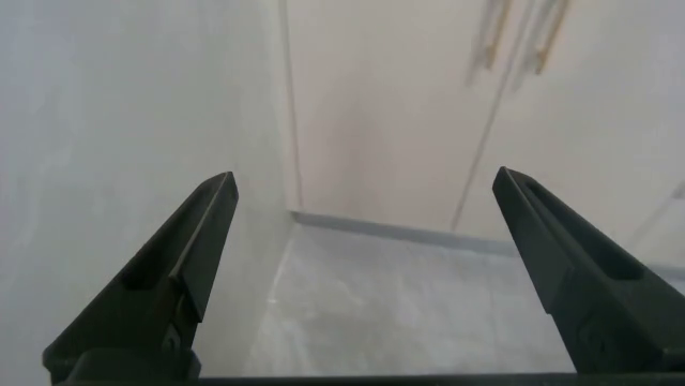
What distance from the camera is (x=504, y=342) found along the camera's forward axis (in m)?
0.811

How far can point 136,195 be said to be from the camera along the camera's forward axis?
0.363 meters

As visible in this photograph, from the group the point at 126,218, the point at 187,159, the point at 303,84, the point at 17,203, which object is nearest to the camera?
the point at 17,203

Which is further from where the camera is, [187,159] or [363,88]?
[363,88]

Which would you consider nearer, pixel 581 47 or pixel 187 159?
pixel 187 159

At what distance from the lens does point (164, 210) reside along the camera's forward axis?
0.412m

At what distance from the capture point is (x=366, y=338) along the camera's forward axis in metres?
0.814

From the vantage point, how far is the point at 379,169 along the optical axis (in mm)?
800

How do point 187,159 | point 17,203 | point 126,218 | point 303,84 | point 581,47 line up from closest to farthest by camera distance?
point 17,203
point 126,218
point 187,159
point 581,47
point 303,84

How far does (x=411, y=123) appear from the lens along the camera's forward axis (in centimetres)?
70.7

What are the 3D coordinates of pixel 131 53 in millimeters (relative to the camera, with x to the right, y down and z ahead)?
(-200, -138, 331)

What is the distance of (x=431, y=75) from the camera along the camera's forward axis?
632 mm

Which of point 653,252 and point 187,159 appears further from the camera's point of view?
point 653,252

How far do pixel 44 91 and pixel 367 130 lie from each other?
557 millimetres

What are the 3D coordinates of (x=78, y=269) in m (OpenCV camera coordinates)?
(-0.231, 0.064, 0.305)

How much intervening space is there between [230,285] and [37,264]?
15.32 inches

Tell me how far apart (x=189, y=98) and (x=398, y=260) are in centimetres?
69.8

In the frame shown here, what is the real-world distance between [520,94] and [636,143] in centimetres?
24.6

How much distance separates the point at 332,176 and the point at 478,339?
51.7 centimetres

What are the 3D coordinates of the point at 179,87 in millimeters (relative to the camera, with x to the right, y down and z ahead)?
(-190, -129, 410)

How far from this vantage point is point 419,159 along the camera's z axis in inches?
30.04

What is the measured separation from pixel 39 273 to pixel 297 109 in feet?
1.784

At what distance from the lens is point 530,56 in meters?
0.577
